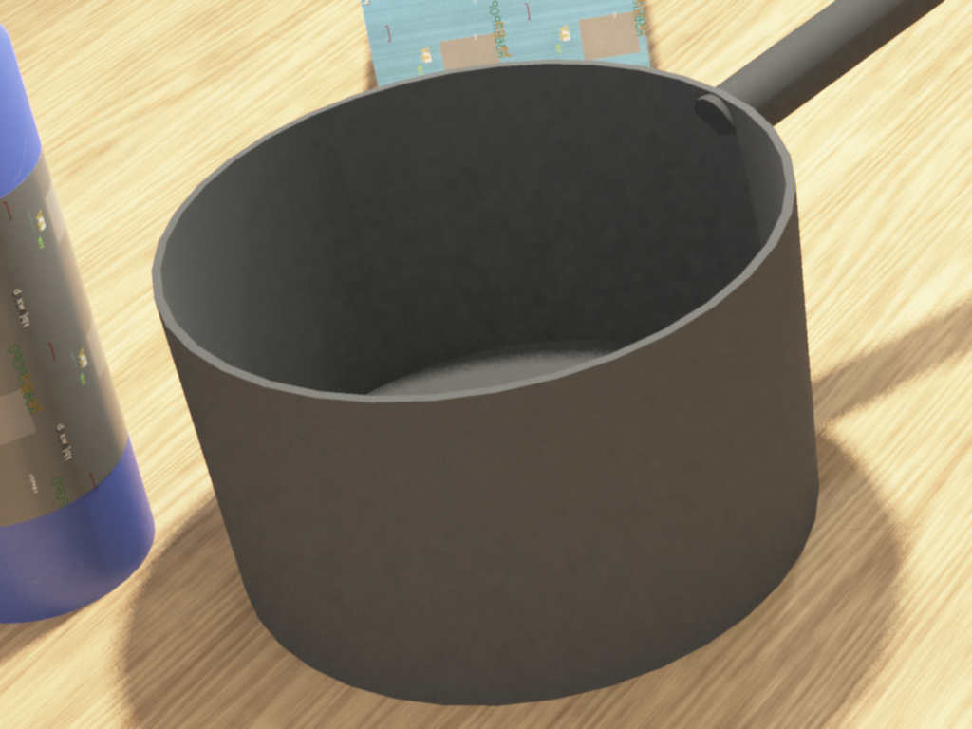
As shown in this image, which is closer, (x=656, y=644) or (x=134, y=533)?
(x=656, y=644)

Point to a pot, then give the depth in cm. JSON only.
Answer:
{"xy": [495, 286], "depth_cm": 87.5}

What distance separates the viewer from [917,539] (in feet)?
2.514

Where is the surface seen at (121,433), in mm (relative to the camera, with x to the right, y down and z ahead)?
(-121, 23, 806)

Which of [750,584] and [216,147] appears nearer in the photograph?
[750,584]

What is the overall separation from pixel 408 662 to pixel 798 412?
14.2cm

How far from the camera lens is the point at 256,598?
77.6cm

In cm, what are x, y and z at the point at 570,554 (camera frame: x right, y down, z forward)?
(2.4, 5.5, 70.2)

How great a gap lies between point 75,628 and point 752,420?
0.781ft

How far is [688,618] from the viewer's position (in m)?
0.732

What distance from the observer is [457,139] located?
0.844 meters

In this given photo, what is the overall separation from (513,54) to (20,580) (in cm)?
35.3

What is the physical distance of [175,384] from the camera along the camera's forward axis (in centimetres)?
91.1

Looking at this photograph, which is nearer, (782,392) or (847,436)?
(782,392)

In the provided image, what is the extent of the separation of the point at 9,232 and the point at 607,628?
0.709 ft

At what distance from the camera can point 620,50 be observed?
3.395 feet

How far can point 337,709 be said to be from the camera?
74.4 cm

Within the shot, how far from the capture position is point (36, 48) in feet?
3.880
